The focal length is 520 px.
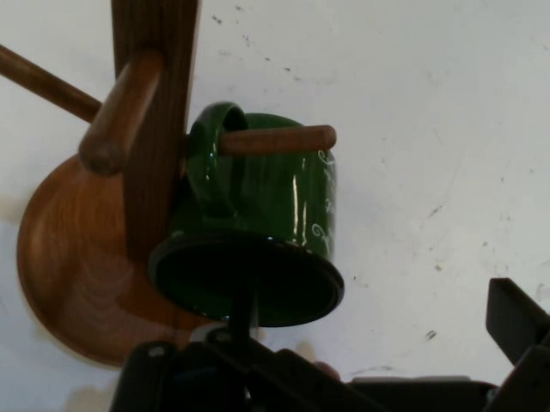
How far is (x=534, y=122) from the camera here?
468 millimetres

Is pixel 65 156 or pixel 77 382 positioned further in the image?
pixel 65 156

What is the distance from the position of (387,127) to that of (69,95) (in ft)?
0.945

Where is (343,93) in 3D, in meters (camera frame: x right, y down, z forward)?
(0.057, -0.095, 0.437)

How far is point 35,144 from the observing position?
35.8 cm

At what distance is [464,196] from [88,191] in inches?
11.13

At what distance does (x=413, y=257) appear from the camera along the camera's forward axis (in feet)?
1.253

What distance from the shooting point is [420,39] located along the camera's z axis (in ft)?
1.585

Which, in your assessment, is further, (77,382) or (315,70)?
(315,70)

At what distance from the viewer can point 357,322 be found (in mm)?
351

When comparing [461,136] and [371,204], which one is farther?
[461,136]

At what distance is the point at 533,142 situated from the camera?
1.497 ft

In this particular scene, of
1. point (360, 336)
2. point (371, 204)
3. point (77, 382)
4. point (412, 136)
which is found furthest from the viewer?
point (412, 136)

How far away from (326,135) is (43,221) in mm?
213

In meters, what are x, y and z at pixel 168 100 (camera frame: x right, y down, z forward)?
(-0.035, -0.035, 0.173)

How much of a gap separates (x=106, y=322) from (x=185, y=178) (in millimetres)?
127

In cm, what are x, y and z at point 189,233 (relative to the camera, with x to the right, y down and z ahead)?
(-3.6, 1.2, 21.9)

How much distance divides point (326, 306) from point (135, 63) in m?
0.152

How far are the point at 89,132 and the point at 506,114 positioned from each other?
17.22 inches

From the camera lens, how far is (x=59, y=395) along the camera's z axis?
0.295m

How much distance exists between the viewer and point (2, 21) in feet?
1.294

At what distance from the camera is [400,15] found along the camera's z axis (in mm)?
492

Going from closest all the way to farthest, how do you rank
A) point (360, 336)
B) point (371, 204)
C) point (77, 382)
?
point (77, 382) → point (360, 336) → point (371, 204)
